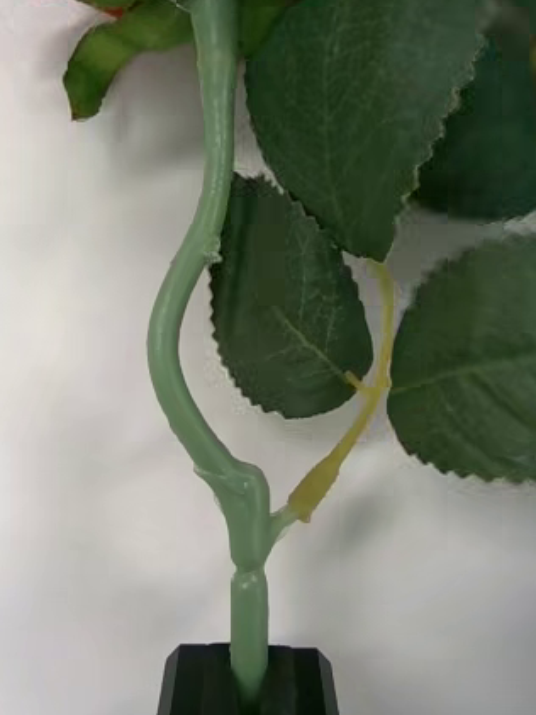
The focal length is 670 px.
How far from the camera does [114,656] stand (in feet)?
0.401

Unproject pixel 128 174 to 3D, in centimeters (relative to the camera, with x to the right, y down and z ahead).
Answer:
(-2.9, -3.9, 13.8)

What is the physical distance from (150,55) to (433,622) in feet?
0.422

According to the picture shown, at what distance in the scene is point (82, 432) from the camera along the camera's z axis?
0.423 feet

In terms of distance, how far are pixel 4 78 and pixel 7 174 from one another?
0.023 m

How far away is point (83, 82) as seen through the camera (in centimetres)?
13.1

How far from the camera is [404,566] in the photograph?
0.125 metres

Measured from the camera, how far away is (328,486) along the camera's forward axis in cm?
12.5

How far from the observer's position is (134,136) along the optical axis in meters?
0.139

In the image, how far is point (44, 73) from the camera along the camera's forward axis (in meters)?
0.142

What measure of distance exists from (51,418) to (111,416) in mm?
12

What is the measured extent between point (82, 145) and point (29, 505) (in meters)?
0.075

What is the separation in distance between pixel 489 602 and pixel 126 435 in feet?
0.244

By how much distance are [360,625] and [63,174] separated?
0.107 m

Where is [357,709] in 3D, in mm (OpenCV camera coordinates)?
(16, 63, 121)

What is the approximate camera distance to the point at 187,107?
0.460ft

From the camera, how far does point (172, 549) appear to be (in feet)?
0.411

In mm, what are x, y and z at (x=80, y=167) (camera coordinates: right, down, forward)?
(-39, -40, 138)
